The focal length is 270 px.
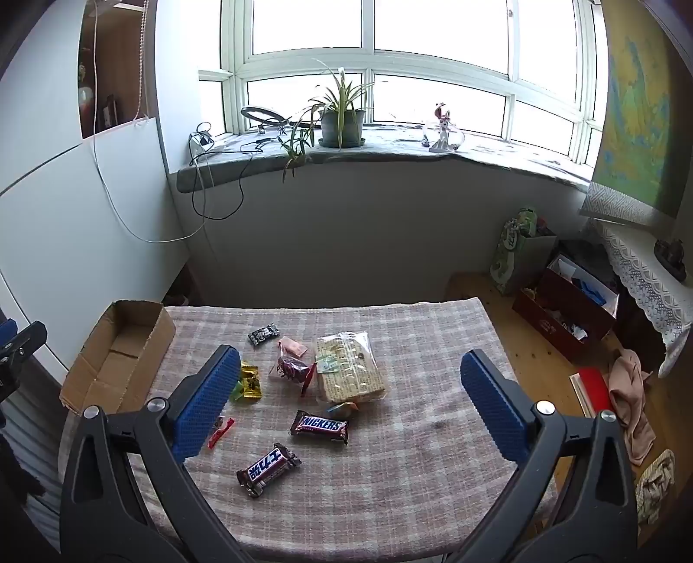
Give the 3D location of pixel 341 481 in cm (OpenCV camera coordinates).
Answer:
(-0.7, 24.5, 24.9)

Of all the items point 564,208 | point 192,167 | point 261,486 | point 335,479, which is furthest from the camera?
point 564,208

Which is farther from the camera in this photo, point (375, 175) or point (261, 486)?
point (375, 175)

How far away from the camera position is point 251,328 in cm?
44.3

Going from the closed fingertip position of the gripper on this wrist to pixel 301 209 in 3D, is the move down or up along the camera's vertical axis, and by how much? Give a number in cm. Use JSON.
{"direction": "up", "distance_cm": 23.0}

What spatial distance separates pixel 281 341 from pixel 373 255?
51.7 cm

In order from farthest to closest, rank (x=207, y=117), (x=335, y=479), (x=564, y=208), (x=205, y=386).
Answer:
(x=207, y=117)
(x=564, y=208)
(x=335, y=479)
(x=205, y=386)

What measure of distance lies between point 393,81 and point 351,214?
95.8cm

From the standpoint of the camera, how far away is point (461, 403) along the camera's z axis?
1.074ft

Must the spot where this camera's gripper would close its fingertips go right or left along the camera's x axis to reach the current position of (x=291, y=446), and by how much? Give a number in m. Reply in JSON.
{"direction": "left", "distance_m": 0.072}

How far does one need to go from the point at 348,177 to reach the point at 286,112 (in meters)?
0.871

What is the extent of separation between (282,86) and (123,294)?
1259mm

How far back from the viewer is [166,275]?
0.705m

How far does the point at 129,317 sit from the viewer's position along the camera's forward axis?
1.366ft

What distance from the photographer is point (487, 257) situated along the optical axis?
88.8 cm

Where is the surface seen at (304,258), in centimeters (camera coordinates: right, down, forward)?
(-14.1, -5.7, 85.8)

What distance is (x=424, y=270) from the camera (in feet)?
3.001

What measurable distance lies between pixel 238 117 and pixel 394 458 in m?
1.560

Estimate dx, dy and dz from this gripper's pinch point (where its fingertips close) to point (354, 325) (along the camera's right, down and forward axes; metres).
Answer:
(0.010, 0.048, 0.325)

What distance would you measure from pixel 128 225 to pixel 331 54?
1.220 m

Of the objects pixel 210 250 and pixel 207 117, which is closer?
pixel 210 250

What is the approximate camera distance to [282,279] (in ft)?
2.955

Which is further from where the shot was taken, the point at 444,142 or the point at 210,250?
the point at 210,250

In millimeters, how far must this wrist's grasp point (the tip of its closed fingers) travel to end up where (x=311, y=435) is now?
244

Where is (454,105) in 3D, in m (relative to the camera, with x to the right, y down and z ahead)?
(0.607, -0.966, 1.208)

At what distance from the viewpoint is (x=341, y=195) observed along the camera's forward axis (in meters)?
0.742

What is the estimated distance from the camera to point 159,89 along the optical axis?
1.650ft
